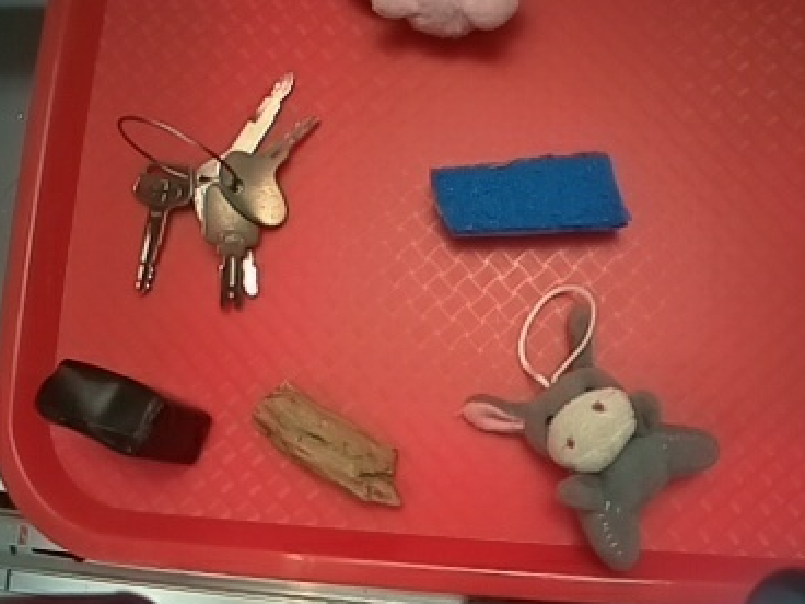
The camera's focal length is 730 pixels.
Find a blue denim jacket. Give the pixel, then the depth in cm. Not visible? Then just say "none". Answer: none
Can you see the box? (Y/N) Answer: Y
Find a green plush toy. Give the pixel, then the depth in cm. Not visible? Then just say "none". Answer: none
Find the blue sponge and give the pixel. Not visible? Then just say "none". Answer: (530, 195)
